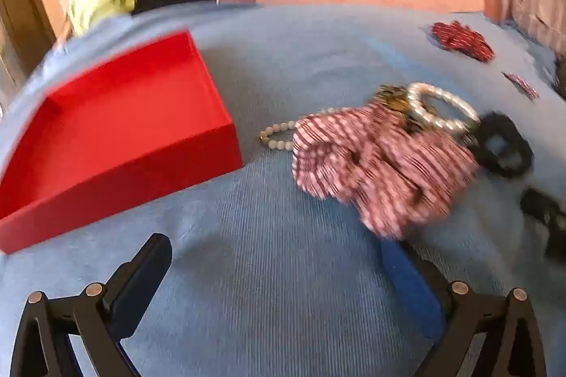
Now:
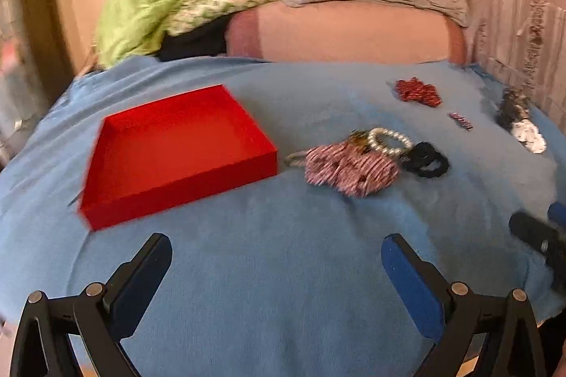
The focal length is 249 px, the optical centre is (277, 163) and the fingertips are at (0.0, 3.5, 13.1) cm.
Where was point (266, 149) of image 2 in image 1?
[221, 121]
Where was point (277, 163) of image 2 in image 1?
[240, 145]
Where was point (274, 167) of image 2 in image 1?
[236, 151]
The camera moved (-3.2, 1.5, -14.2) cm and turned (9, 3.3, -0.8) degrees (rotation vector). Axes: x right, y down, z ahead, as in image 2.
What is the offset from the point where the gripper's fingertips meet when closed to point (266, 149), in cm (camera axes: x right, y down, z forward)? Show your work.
Same point in image 1: (221, 121)
Lens distortion: small
Without the rotation = (221, 121) rotated by (-9, -3.3, 0.8) degrees = (207, 159)
Disparity in x = 207 − 266 = -59 px
Pixels from centre = 207 − 277 = -70 px
Depth = (focal length × move right − pixels from centre × move ahead) / disparity = (249 × (-3.2) − (-70) × (-14.2)) / (-59) = (-796.8 − 994) / (-59) = -1790.8 / (-59) = 30.4 cm
Right of the camera = (x − centre x) × depth / focal length = (266 − 277) × 30.4 / 249 = -1.3 cm
Down from the camera = (y − centre y) × depth / focal length = (149 − 163) × 30.4 / 249 = -1.7 cm
From the fingertips = (right, down, depth) − fingertips = (-1.3, -1.7, 30.4) − (0.0, 3.5, 13.1) = (-1.3, -5.2, 17.3) cm
If I closed now, would that point be between the fingertips? no
